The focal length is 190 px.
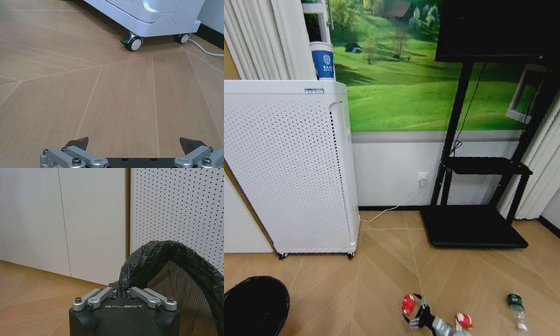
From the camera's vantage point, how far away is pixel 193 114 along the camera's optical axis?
0.428 meters

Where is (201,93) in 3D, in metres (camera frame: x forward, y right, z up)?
(0.510, 0.243, -0.025)

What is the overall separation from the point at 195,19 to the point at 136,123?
529 mm

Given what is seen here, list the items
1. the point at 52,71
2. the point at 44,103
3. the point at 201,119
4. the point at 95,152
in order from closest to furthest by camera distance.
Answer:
the point at 95,152
the point at 44,103
the point at 201,119
the point at 52,71

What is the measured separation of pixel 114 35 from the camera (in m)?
0.711

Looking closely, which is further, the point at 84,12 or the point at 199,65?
the point at 84,12

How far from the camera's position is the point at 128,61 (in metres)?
0.572

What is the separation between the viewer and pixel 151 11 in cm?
54.8

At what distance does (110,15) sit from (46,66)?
307mm

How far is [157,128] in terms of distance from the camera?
1.216 ft

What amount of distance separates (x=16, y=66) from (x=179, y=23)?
52.0cm

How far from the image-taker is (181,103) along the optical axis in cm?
45.3

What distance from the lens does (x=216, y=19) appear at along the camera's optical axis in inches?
33.84

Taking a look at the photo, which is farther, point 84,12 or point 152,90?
point 84,12

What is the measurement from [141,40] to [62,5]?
424mm

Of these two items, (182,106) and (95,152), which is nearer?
(95,152)

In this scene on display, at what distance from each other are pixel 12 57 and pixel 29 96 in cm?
14.6

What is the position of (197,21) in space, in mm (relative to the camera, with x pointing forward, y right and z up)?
(747, 332, 245)

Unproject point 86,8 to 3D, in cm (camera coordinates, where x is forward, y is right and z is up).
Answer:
(89.9, -11.3, 33.9)

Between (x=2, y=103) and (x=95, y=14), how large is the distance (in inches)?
24.46

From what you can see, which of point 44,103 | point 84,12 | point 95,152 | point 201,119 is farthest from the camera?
point 84,12

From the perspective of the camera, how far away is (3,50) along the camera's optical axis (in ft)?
1.587

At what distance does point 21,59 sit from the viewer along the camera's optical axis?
470 mm
